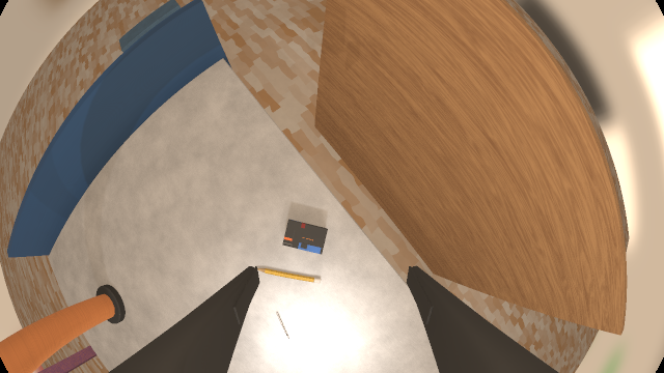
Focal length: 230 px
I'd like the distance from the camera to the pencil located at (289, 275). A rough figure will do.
357mm

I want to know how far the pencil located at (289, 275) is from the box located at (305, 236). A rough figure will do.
79mm

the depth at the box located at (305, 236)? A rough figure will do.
337mm

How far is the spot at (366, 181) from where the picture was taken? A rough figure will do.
1202mm

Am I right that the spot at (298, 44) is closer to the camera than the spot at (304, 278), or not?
no

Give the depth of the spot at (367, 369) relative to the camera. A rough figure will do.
350mm

